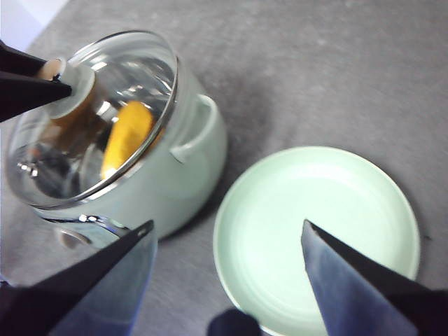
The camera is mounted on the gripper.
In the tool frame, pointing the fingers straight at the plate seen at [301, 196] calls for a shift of 3 inches to the right and 4 inches down.
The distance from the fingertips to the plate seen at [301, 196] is 10 inches.
